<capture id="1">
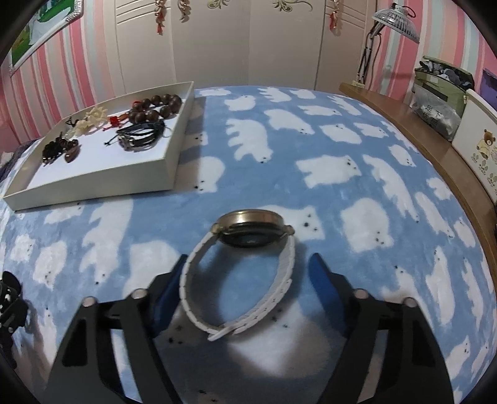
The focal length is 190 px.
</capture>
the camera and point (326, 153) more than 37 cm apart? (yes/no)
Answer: no
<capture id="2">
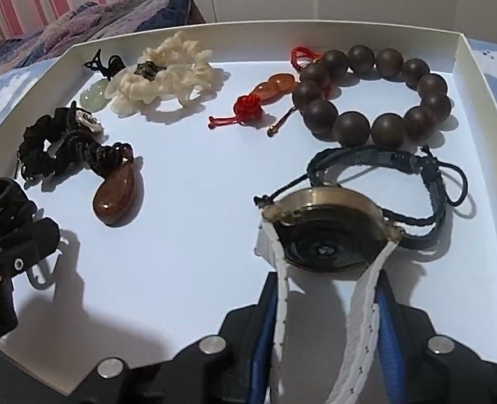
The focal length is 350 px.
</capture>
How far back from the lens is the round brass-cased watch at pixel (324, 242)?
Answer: 11.6 cm
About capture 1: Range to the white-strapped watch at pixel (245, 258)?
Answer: 12.4 cm
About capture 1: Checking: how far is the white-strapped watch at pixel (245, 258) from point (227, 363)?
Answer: 7.1 cm
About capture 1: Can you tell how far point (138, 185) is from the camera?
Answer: 14.6 cm
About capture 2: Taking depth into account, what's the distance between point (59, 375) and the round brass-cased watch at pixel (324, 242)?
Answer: 13.7 cm
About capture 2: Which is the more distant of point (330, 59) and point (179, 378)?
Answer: point (330, 59)
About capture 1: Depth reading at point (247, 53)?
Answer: 78.8 cm
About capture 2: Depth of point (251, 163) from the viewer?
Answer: 18.4 cm
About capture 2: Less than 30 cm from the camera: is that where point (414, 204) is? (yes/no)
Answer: yes
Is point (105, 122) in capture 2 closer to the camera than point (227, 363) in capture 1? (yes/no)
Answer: no
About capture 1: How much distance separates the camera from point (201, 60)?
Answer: 77.7 cm
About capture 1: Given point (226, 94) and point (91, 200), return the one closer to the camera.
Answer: point (91, 200)
